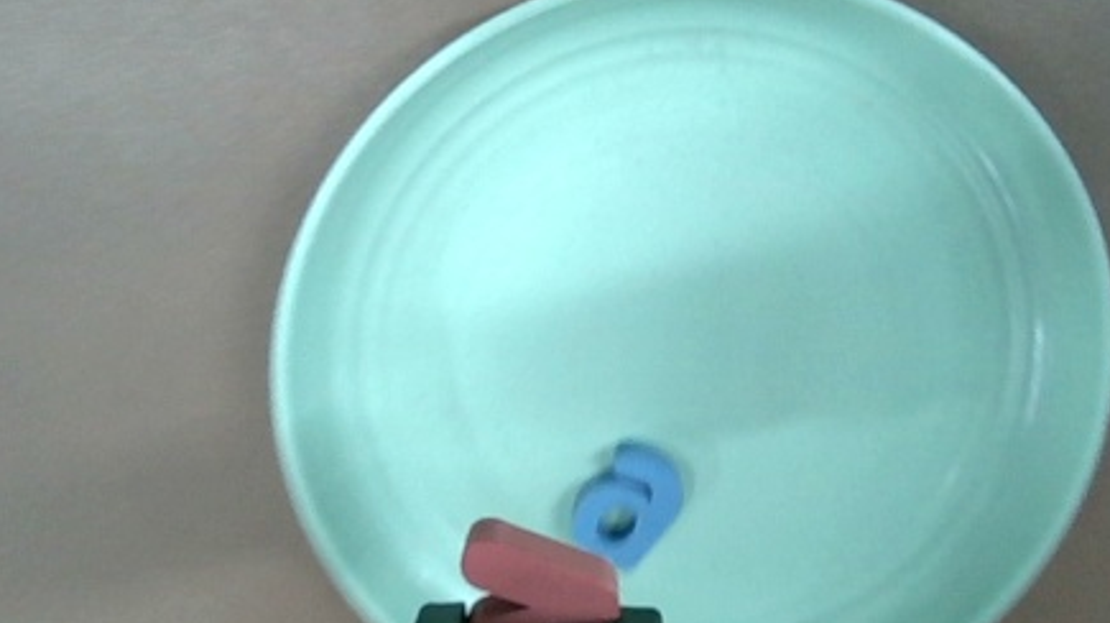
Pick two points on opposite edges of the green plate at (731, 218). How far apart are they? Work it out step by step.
Physical size ≈ 19.6 cm
Edges: (299, 235), (1103, 431)
Apparent size = √((1103 − 299)² + (431 − 235)²) = 828 px
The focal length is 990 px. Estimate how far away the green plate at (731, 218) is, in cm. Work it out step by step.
Depth = focal length × physical size / apparent size = 990 × 19.6 / 828 = 23.4 cm
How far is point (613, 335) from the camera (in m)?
0.251
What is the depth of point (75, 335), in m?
0.251
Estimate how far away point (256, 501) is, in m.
0.267
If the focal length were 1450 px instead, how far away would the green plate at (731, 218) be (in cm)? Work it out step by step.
Depth = focal length × physical size / apparent size = 1450 × 19.6 / 828 = 34.3 cm
